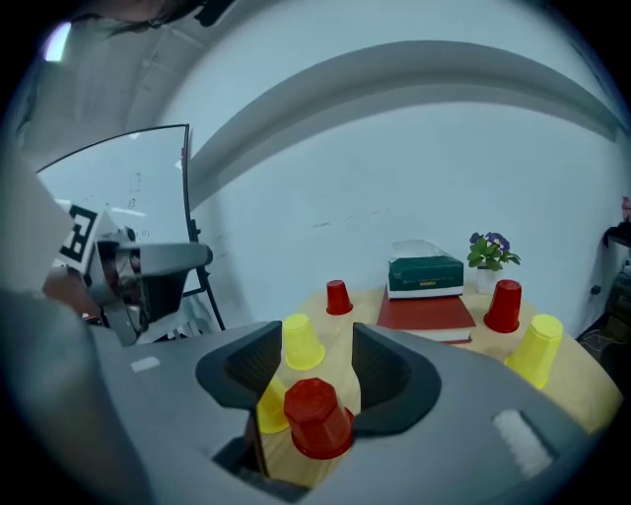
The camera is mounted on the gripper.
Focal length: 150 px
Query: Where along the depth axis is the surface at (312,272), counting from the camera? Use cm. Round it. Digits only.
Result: 56
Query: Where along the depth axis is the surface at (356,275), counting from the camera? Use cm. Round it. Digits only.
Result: 50
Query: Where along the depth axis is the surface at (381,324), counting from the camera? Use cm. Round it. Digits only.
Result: 24
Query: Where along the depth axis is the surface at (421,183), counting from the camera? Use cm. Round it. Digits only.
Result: 38
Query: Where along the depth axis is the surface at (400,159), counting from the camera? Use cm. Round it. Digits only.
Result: 39
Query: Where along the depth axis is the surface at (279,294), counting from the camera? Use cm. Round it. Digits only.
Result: 64
